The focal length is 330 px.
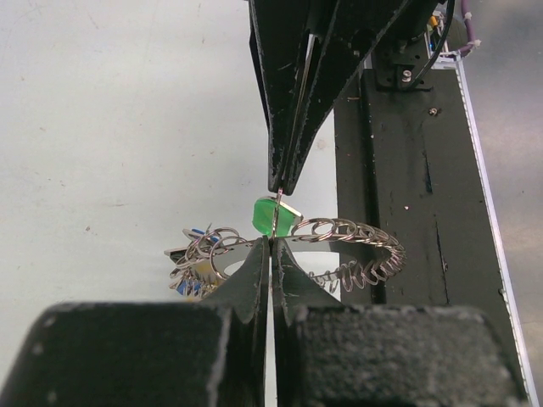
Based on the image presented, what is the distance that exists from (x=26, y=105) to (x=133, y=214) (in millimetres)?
190

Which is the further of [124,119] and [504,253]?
[124,119]

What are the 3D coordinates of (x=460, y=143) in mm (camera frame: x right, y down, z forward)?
(214, -72, 380)

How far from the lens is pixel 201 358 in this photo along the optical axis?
1.25 inches

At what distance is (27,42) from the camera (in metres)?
0.405

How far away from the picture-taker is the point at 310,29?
4.23 inches

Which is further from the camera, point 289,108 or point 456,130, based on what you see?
point 456,130

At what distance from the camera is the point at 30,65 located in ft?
1.291

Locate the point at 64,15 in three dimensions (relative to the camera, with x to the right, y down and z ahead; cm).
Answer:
(-27.3, -24.6, 42.5)

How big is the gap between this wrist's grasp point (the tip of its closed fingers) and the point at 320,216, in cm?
20.2

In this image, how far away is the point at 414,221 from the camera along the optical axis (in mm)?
343

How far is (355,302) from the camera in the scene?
1.055 feet

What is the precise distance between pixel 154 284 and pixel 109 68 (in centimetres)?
27.1

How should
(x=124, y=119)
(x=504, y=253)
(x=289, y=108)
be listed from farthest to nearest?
1. (x=124, y=119)
2. (x=504, y=253)
3. (x=289, y=108)

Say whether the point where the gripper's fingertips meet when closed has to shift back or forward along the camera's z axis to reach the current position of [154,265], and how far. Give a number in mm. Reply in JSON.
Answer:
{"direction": "forward", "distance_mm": 167}

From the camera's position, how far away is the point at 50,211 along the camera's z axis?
0.330m

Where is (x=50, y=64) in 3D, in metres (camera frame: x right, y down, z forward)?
(-0.270, -0.170, 0.395)

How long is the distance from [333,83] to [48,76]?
0.412m

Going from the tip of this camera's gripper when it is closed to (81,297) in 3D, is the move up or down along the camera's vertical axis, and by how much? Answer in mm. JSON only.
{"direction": "down", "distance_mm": 66}

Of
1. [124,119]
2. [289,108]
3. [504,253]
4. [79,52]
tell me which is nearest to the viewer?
[289,108]

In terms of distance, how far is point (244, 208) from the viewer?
342 mm

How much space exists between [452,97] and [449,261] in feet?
0.683

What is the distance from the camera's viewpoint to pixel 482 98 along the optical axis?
1.339 feet

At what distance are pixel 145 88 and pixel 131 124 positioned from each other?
5.1cm

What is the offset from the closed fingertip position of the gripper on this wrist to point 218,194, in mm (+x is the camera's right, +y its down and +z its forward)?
(-57, -30, 197)

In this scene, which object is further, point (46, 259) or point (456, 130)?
point (456, 130)

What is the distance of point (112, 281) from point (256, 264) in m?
0.252
